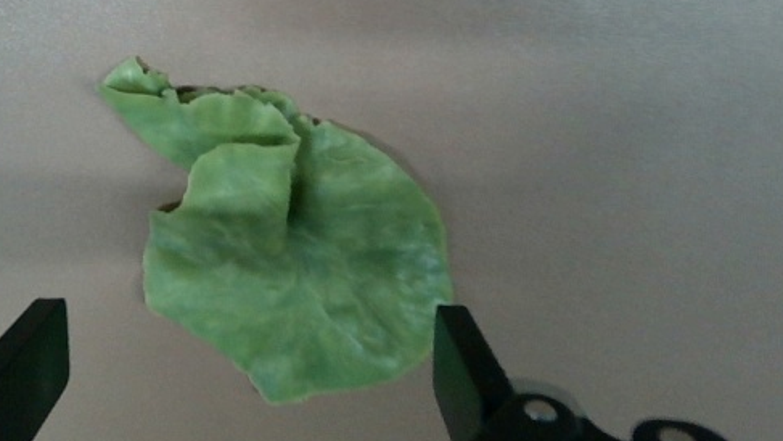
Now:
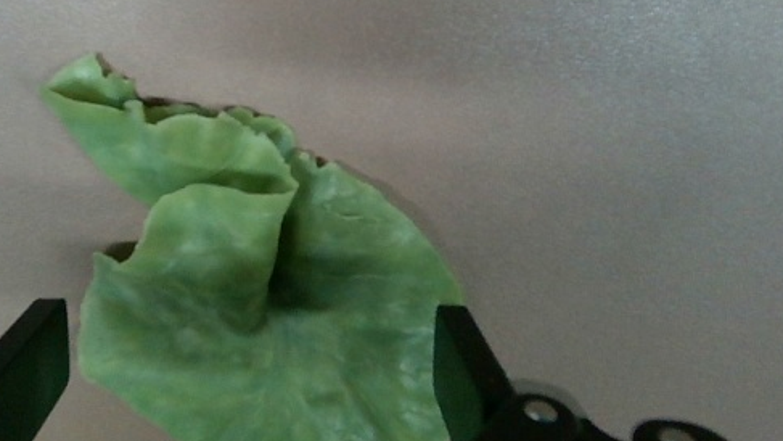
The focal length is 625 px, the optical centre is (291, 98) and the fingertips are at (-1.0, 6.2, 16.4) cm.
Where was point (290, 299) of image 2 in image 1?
[304, 229]
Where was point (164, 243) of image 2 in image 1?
[204, 193]
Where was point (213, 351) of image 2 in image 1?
[249, 278]
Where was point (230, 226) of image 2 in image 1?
[252, 174]
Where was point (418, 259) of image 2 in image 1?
[400, 189]
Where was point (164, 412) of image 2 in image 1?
[216, 332]
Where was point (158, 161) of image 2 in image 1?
[192, 134]
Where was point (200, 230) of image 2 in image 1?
[230, 180]
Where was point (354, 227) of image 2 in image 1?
[348, 168]
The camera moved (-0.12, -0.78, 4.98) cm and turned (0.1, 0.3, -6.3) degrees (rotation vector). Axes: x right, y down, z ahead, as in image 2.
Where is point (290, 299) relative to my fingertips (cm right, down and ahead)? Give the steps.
Same point in image 1: (304, 229)
Lens distortion: small
Corrected for the turn = (304, 229) rotated by (-0.1, -0.3, 6.3) degrees = (286, 231)
Disparity in y = 231 − 299 = -68 px
Pixels from centre = 231 − 98 = 133 px
Depth = (focal length × move down − pixels from centre × move ahead) / disparity = (625 × (-0.78) − 133 × 4.98) / (-68) = (-487.5 − 662.34) / (-68) = -1149.84 / (-68) = 16.9 cm
Right of the camera = (x − centre x) × depth / focal length = (290 − 291) × 16.9 / 625 = 0.0 cm
Down from the camera = (y − centre y) × depth / focal length = (299 − 98) × 16.9 / 625 = 5.4 cm
From the fingertips = (right, down, depth) − fingertips = (0.0, 5.4, 16.9) − (-1.0, 6.2, 16.4) = (1.0, -0.8, 0.5) cm
Between the fingers? maybe
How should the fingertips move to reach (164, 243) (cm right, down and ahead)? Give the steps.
Same point in image 1: (204, 193)
Lens distortion: small
Corrected for the turn = (204, 193) rotated by (-0.1, -0.3, 6.3) degrees = (191, 184)
Disparity in y = 184 − 243 = -59 px
Pixels from centre = 184 − 98 = 86 px
Depth = (focal length × move down − pixels from centre × move ahead) / disparity = (625 × (-0.78) − 86 × 4.98) / (-59) = (-487.5 − 428.28) / (-59) = -915.78 / (-59) = 15.5 cm
Right of the camera = (x − centre x) × depth / focal length = (164 − 291) × 15.5 / 625 = -3.1 cm
Down from the camera = (y − centre y) × depth / focal length = (243 − 98) × 15.5 / 625 = 3.6 cm
From the fingertips = (right, down, depth) − fingertips = (-3.1, 3.6, 15.5) − (-1.0, 6.2, 16.4) = (-2.1, -2.6, -0.9) cm
Between the fingers? no
